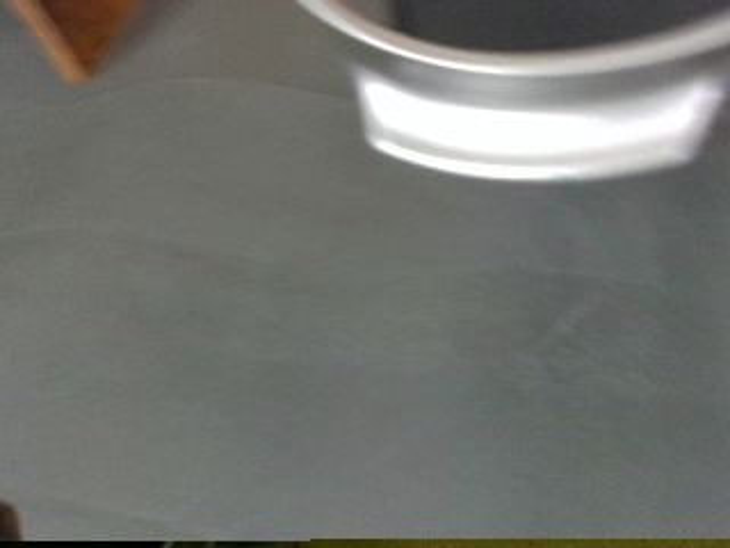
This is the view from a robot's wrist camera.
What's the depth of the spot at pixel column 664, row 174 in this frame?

359 millimetres.

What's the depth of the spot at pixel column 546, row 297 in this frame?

325 millimetres.

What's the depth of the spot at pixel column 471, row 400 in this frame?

306 millimetres.

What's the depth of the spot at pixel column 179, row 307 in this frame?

368 millimetres.

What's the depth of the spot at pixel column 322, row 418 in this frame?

321 millimetres.

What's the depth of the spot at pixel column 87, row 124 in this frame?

479 millimetres.

